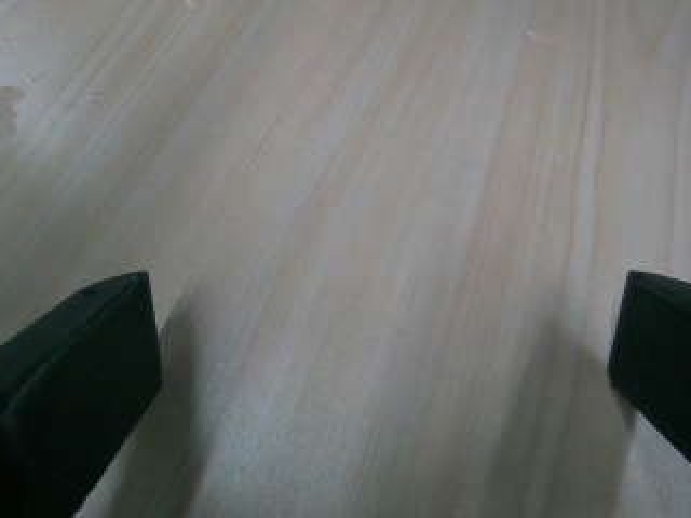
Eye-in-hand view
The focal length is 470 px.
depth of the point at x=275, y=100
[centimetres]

Roughly 13.1 cm.

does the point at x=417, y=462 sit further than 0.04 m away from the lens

yes

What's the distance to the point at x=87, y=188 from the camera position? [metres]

0.116 m.

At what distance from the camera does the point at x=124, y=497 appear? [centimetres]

Estimated at 8.5 cm.

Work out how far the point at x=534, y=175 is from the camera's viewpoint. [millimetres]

121 mm, roughly.

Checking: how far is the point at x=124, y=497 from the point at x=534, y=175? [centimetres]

Around 11.7 cm, point to point.

